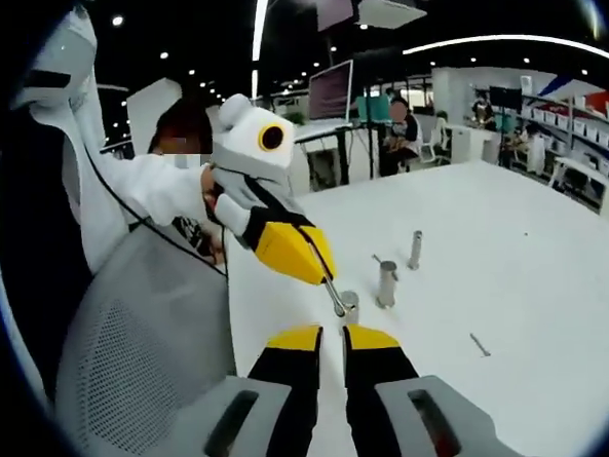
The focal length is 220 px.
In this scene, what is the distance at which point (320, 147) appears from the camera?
1.92m

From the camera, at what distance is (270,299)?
304 mm

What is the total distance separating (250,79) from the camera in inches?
166.56

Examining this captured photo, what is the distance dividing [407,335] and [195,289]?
11.69 inches

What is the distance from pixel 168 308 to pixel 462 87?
6.11m

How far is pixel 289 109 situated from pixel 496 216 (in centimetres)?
527.6

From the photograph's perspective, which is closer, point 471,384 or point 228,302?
point 471,384

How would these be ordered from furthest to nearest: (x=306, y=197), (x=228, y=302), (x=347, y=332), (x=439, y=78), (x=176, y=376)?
(x=439, y=78)
(x=306, y=197)
(x=228, y=302)
(x=176, y=376)
(x=347, y=332)

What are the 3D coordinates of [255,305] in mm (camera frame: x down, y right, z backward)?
(110, -72, -297)

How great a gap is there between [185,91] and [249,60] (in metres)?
1.66

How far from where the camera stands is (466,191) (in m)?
0.52

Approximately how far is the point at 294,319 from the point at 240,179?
184 mm

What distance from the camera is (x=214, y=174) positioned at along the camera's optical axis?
17.2cm

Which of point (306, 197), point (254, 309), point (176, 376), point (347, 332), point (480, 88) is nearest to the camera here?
point (347, 332)

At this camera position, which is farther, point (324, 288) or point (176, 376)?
point (324, 288)

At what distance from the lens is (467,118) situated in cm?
362.3

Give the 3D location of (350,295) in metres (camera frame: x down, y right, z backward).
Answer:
(0.065, 0.045, -0.204)

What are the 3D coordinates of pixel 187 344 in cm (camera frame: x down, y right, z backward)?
(14.4, -15.0, -21.9)

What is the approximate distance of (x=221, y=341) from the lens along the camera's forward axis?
0.27 m

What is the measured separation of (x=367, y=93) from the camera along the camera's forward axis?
62.71 inches

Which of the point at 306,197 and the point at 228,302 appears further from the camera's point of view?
the point at 306,197

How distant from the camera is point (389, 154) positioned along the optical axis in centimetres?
218.8

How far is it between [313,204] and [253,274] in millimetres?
279
